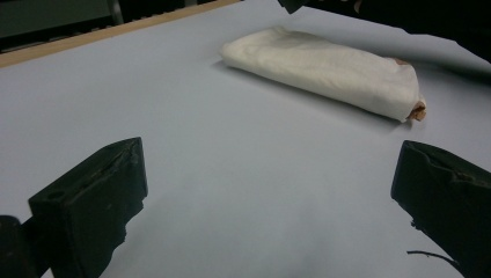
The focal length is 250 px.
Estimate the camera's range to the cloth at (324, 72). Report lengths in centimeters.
25.9 centimeters.
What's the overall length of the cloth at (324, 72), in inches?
8.5 inches.
